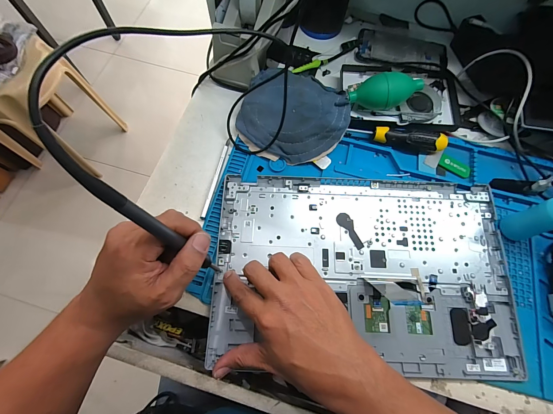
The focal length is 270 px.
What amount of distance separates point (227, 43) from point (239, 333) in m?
0.384

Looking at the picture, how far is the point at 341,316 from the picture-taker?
26.2 cm

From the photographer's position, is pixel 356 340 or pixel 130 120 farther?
pixel 130 120

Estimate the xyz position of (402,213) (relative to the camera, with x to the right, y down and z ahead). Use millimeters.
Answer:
(170, 9, 365)

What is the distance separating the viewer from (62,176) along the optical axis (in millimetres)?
1223

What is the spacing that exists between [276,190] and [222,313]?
171mm

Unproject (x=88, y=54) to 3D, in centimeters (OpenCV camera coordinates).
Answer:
(-96.0, -78.3, 138.1)

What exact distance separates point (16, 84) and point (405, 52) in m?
1.067

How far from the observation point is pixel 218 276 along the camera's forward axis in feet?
1.092

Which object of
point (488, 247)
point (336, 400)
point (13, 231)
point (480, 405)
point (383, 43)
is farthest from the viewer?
point (13, 231)

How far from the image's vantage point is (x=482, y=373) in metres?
0.306

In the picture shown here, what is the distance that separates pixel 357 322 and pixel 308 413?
0.392 feet

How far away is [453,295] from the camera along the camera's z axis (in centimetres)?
33.4

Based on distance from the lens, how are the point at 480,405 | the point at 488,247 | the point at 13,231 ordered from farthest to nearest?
the point at 13,231 > the point at 488,247 > the point at 480,405

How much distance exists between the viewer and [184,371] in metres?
0.322

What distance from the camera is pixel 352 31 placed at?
497mm

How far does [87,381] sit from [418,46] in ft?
2.264

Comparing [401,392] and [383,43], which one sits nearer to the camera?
[401,392]

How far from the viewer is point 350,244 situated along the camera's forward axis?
35.0 centimetres

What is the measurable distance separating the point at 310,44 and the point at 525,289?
49.1 cm

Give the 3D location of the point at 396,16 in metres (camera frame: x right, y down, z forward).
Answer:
(0.229, -0.365, 0.516)

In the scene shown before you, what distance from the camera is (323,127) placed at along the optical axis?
0.400 meters

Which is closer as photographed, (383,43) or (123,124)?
(383,43)
